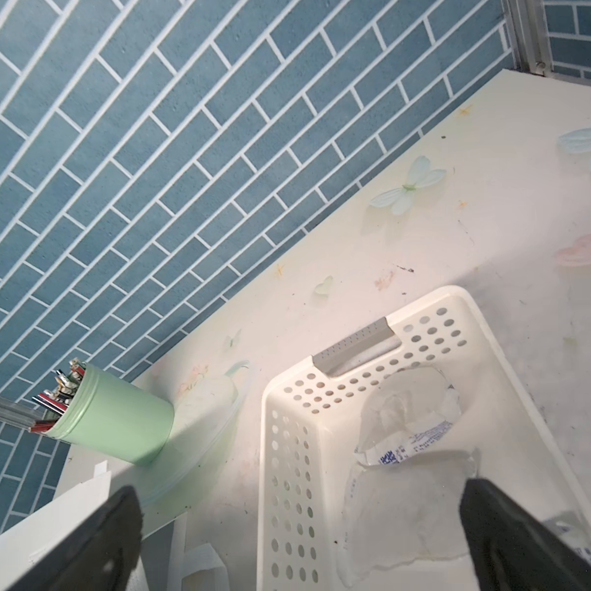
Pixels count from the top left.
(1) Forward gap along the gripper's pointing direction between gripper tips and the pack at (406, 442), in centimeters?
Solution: Roughly 14.2cm.
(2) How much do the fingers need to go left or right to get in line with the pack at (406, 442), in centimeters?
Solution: Estimate: 9.2cm right.
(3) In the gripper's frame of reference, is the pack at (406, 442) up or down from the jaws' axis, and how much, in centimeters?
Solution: Shift 13.4cm down.
